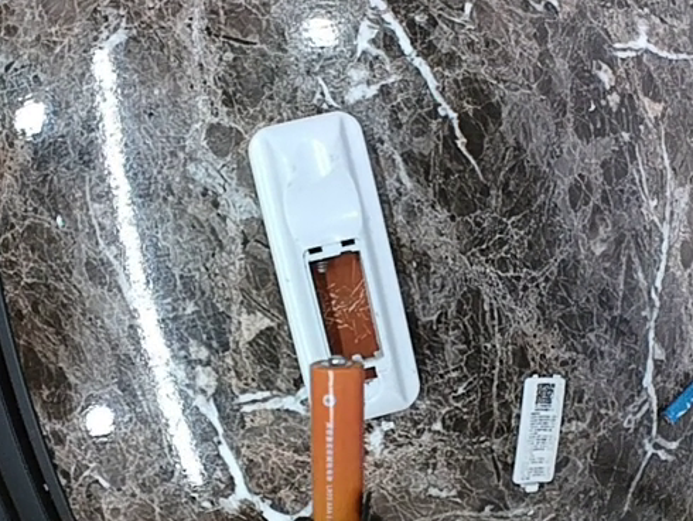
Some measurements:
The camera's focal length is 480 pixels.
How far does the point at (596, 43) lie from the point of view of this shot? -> The point at (596, 43) appears at a camera distance of 22.4 cm.
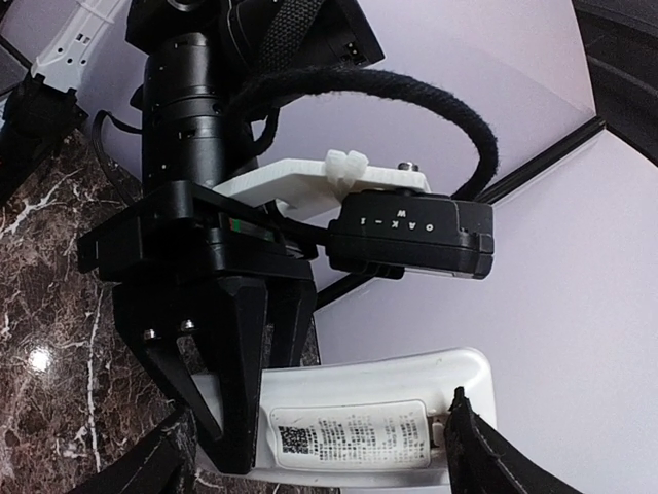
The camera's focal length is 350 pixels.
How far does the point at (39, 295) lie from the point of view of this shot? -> The point at (39, 295) appears at a camera distance of 32.4 cm.
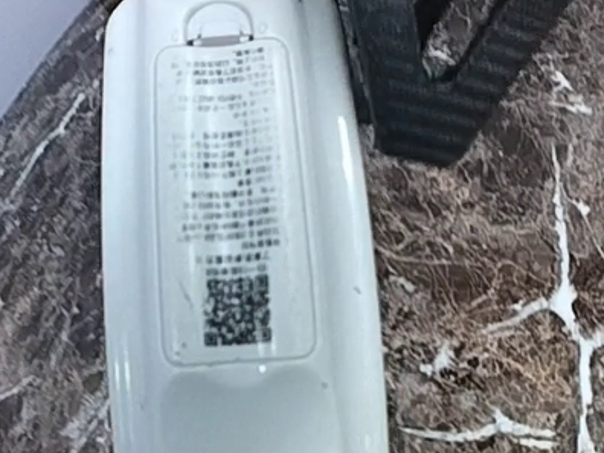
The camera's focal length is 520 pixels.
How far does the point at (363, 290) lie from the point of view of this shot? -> The point at (363, 290) appears at a camera distance of 8.4 cm.
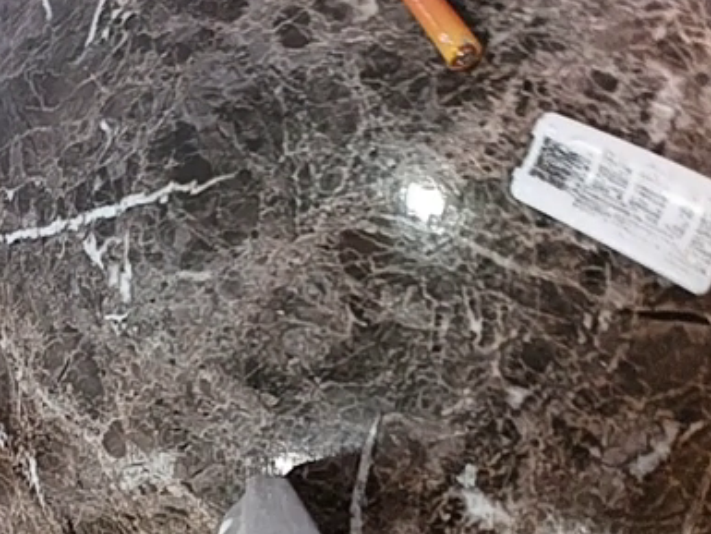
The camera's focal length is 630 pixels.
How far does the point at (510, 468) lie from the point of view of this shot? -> The point at (510, 468) appears at a camera distance of 15.2 cm.
